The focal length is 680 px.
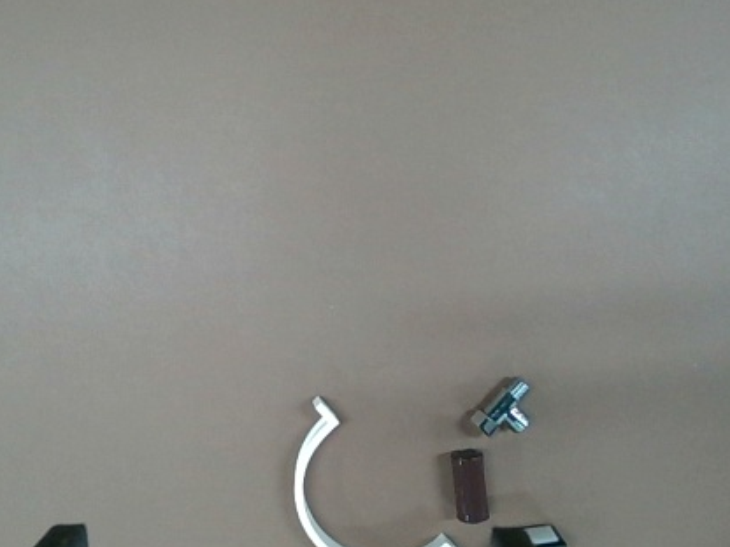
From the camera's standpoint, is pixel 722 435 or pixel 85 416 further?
pixel 722 435

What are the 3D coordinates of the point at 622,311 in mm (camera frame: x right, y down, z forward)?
(237, 35, 638)

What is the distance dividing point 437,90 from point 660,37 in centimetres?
20.9

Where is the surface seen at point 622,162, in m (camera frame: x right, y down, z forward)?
(0.233, -0.101, 0.635)

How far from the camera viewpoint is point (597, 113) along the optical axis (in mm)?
633

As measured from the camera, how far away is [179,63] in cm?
60.0

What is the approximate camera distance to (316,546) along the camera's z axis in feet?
2.024

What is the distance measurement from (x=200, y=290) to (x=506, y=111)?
318 millimetres

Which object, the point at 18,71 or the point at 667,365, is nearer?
the point at 18,71

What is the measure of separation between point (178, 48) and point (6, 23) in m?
0.150

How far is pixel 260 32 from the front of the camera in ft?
1.985

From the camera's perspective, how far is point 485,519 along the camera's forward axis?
611 mm

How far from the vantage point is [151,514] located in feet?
1.981

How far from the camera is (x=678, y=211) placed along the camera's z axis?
2.102 ft

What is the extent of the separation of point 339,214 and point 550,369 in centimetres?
24.0

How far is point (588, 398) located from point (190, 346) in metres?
0.370

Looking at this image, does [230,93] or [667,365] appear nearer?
[230,93]

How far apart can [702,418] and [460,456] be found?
0.236 meters

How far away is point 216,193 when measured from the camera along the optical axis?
60.4cm

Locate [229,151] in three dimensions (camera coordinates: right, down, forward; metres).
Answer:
(-0.121, -0.108, 0.604)

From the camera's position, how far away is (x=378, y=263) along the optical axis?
618mm
